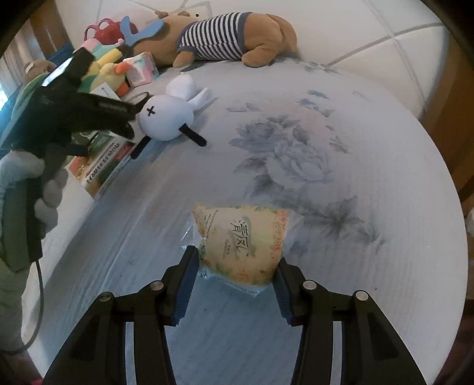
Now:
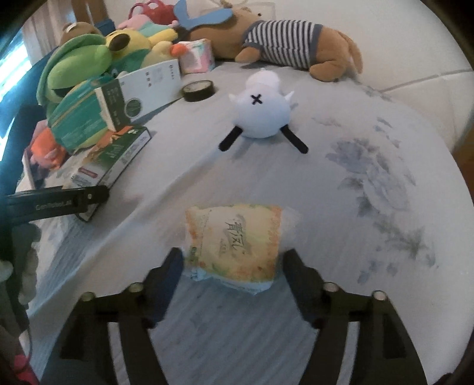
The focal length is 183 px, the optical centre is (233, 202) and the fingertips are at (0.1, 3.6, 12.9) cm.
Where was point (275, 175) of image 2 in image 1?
[177, 170]
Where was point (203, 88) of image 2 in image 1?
[142, 100]
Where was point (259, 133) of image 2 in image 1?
[164, 136]
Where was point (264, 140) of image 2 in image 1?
[174, 140]
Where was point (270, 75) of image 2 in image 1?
[183, 78]
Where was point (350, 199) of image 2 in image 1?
[247, 180]
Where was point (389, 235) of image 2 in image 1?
[296, 210]
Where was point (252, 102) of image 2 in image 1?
[148, 114]
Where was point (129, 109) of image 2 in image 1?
[82, 132]
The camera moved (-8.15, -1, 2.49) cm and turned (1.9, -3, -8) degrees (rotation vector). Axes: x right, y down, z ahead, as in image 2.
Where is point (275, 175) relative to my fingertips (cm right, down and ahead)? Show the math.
Match in image 1: (177, 170)
Lens distortion: small
Without the rotation = (177, 170) rotated by (-1.9, 3, 8) degrees = (192, 170)
Disparity in x = 192 - 275 = -83 px
Pixels from centre = 192 - 233 = -41 px
Depth = (focal length * move right - pixels from centre * move ahead) / disparity = (183 * (-8.15) - (-41) * 2.49) / (-83) = (-1491.45 - (-102.09)) / (-83) = -1389.36 / (-83) = 16.7 cm
Right of the camera = (x - centre x) * depth / focal length = (275 - 233) * 16.7 / 183 = 3.8 cm
Down from the camera = (y - centre y) * depth / focal length = (175 - 202) * 16.7 / 183 = -2.5 cm
From the fingertips = (right, down, depth) - fingertips = (3.8, -2.5, 16.7) - (0.1, 3.6, 12.9) = (3.7, -6.1, 3.8) cm
Would the fingertips close on that exact spot? no
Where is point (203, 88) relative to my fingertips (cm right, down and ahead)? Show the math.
Match in image 1: (142, 100)
Lens distortion: too large to triangulate
Estimated depth ≈ 24.9 cm
Right of the camera ≈ -4.8 cm
Down from the camera ≈ -18.2 cm
From the fingertips = (right, down, depth) - fingertips = (-4.8, -18.2, 24.9) - (0.1, 3.6, 12.9) = (-4.9, -21.8, 12.0) cm
Would the fingertips close on that exact spot? no
